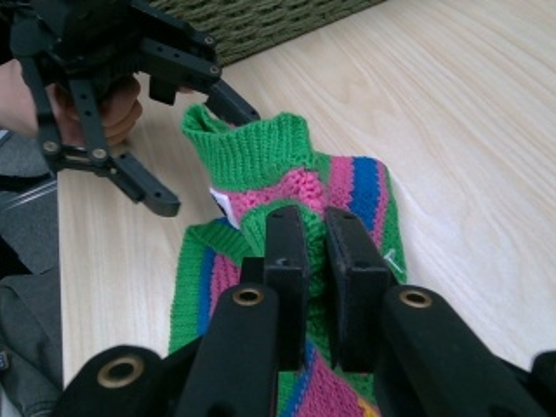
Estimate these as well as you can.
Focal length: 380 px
* **point x=334, y=384 rearward offset from point x=402, y=327 (m):** 0.11
* **point x=150, y=23 depth (from camera) (m):** 0.23
* **camera proximity point x=289, y=252 vs point x=497, y=91:** point x=289, y=252
* **Euclidean distance point x=242, y=19 to point x=146, y=296 (m):** 0.24
* **nearer of point x=242, y=19 and point x=146, y=296:** point x=146, y=296
* **dist point x=497, y=91 to point x=150, y=23 (m):** 0.24
* **3D dist point x=289, y=252 to point x=402, y=327 (m):** 0.03
